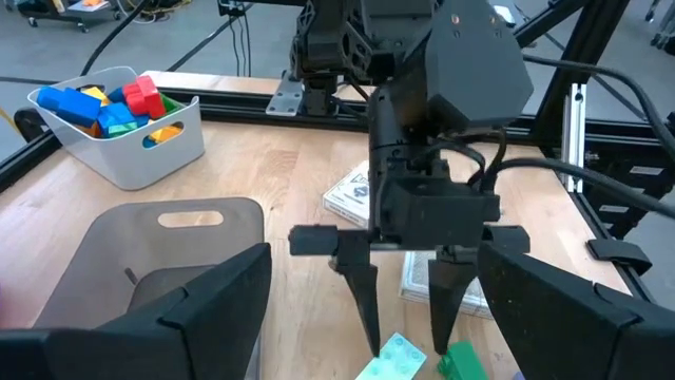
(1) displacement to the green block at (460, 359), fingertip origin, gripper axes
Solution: Right: 8.1 centimeters; down: 15.1 centimeters; forward: 10.3 centimeters.
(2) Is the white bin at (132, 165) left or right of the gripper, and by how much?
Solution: Left: 25.9 centimeters.
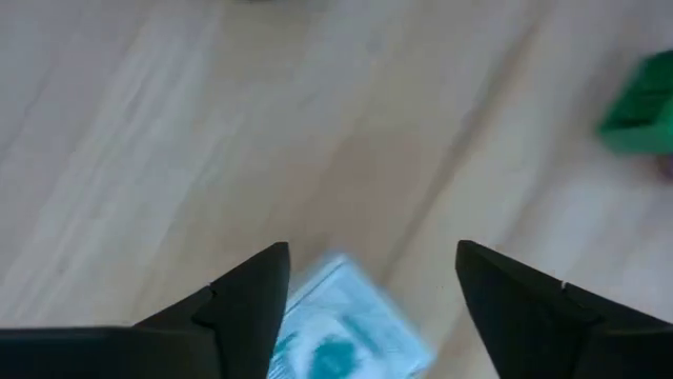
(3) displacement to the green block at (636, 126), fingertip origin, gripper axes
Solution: Right: 12.9 centimeters; up: 3.1 centimeters; forward: 6.3 centimeters.
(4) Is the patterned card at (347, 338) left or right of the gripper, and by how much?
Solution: Left: 0.7 centimeters.
